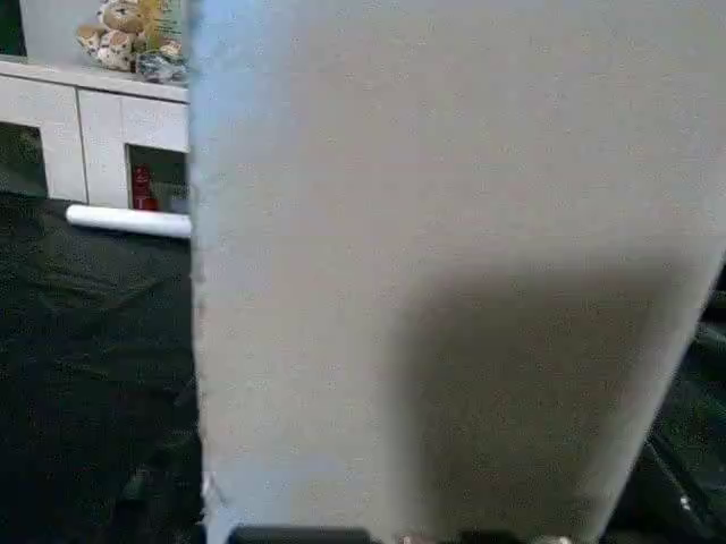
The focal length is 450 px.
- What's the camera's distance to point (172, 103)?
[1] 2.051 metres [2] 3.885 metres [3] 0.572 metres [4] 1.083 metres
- [3] 0.572 metres
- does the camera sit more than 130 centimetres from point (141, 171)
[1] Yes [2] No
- [2] No
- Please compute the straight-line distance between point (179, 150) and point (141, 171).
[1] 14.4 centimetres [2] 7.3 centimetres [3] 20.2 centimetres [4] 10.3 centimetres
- [2] 7.3 centimetres
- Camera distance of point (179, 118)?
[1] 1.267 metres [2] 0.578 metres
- [2] 0.578 metres
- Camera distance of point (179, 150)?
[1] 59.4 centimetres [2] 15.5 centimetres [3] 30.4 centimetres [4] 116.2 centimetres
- [1] 59.4 centimetres
